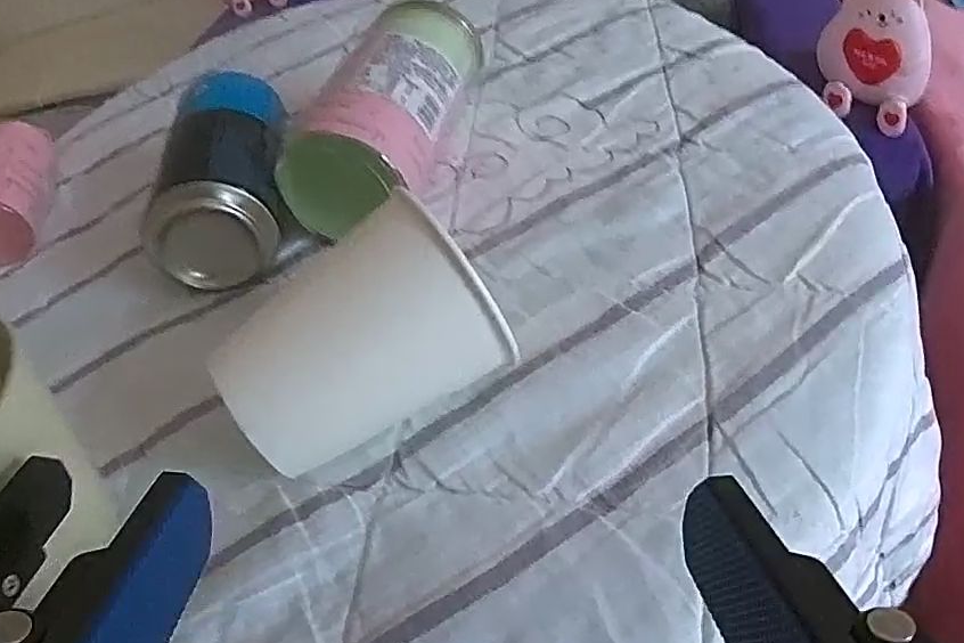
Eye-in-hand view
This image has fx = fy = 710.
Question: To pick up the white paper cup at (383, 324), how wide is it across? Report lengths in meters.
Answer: Around 0.061 m.

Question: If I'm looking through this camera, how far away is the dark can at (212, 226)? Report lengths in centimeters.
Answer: Around 29.9 cm.

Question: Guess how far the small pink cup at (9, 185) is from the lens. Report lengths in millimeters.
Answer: Around 362 mm.

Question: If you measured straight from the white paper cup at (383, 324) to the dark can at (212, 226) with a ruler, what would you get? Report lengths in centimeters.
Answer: Around 12.3 cm.

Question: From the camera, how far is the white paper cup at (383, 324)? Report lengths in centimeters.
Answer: Around 21.9 cm.

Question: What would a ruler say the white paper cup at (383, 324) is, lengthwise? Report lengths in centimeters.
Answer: Around 8.9 cm.

